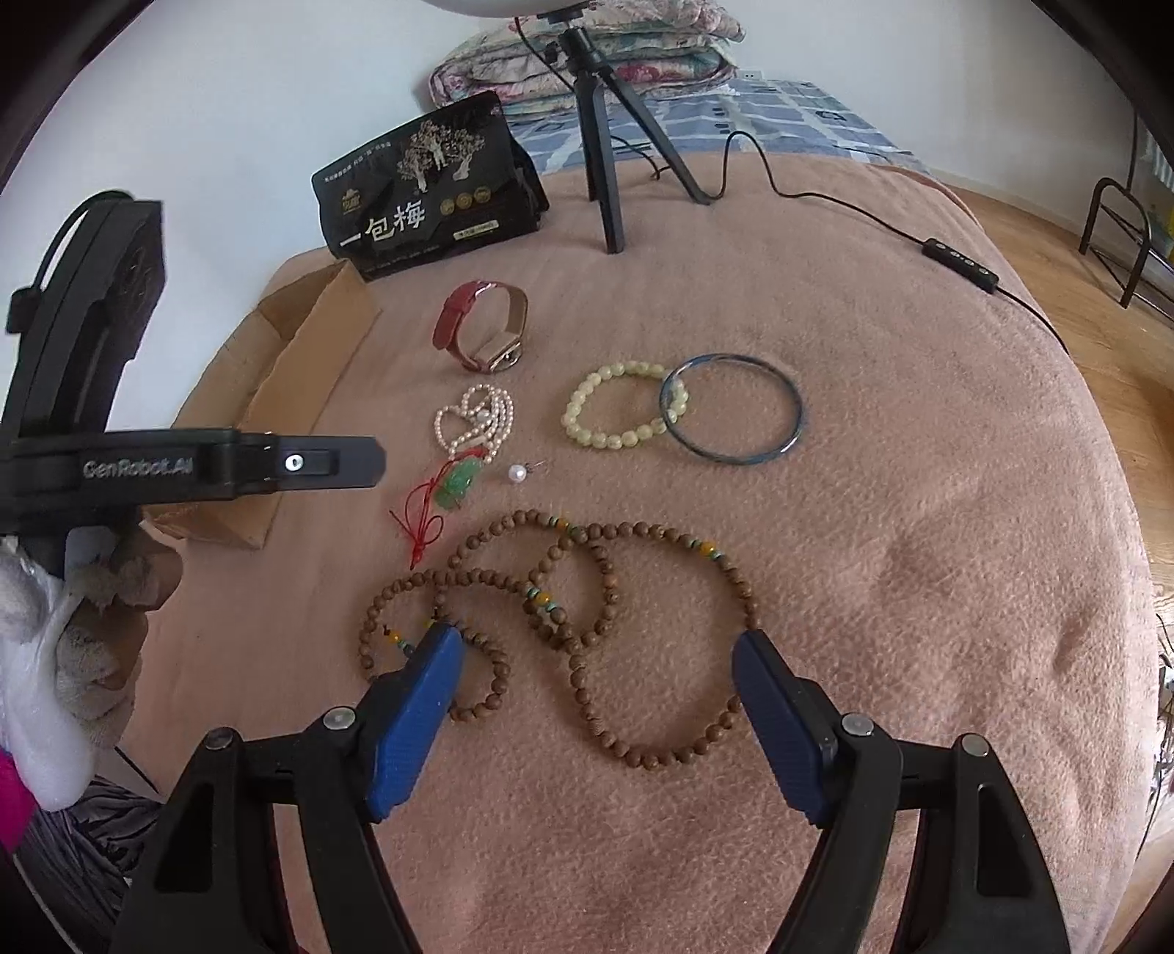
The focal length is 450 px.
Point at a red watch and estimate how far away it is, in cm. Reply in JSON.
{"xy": [499, 352], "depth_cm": 26.9}
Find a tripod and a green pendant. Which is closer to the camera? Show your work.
Tripod: at (596, 147), depth ~ 27.3 cm
Green pendant: at (450, 492), depth ~ 22.3 cm
Comparison: 22.3 < 27.3
Answer: green pendant
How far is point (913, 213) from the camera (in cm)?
27.6
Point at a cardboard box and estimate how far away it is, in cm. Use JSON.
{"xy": [275, 376], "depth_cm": 24.6}
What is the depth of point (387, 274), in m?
0.411
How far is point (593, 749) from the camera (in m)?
0.152
